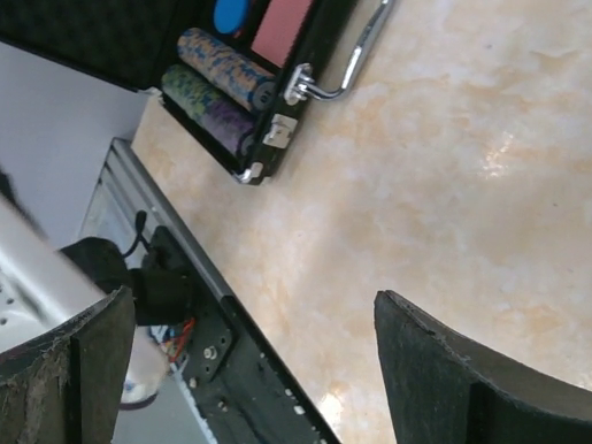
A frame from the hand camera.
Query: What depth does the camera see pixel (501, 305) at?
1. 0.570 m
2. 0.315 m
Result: 2. 0.315 m
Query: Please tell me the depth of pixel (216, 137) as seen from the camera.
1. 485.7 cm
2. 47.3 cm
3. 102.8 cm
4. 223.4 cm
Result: 2. 47.3 cm
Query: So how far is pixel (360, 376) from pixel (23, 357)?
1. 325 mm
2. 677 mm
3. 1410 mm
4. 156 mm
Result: 1. 325 mm
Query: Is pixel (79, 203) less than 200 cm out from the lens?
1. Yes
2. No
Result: 1. Yes
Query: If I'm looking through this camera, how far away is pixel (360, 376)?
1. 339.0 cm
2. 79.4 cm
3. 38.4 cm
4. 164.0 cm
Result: 3. 38.4 cm
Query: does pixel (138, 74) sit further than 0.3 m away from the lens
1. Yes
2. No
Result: 1. Yes
